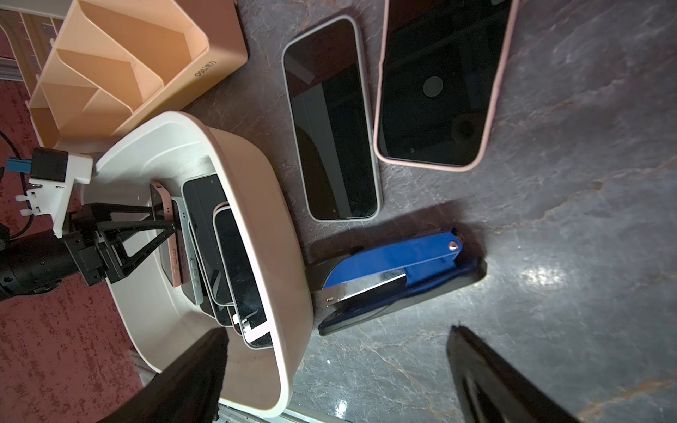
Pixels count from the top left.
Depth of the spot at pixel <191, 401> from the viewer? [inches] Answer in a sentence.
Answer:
The distance from the camera to the spot at pixel <191, 401> is 3.1 in.
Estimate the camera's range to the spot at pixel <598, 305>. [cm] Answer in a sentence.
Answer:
The z-distance from the camera to the spot at pixel <598, 305> is 15.1 cm.
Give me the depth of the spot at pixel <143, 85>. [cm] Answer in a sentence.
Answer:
The spot at pixel <143, 85> appears at a camera distance of 29.2 cm.
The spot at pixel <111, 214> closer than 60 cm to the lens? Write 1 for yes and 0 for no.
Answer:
1
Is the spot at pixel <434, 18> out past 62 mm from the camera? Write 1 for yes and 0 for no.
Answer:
1
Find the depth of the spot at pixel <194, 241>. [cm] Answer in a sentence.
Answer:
The distance between the lens and the spot at pixel <194, 241> is 30.3 cm.
